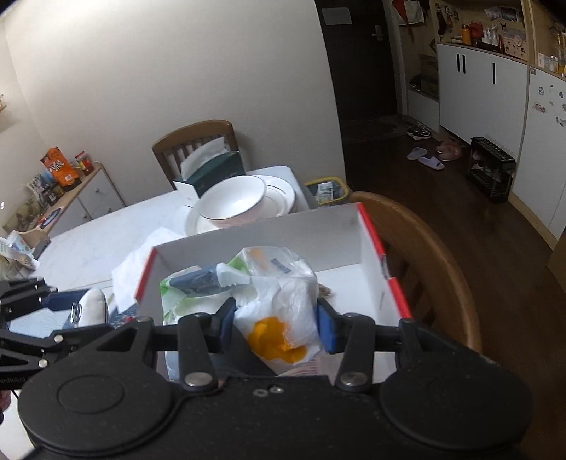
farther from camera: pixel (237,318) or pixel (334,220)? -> pixel (334,220)
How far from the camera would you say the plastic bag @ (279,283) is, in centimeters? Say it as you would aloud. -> thirteen centimetres
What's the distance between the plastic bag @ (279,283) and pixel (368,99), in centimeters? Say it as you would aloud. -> three hundred five centimetres
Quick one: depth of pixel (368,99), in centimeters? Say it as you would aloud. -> two hundred fifty-one centimetres
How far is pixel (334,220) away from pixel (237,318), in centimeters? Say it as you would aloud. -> twenty-two centimetres
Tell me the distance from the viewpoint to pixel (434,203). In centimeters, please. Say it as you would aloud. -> one hundred fifty-one centimetres
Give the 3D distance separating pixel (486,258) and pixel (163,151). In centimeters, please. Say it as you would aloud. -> one hundred eighty-one centimetres
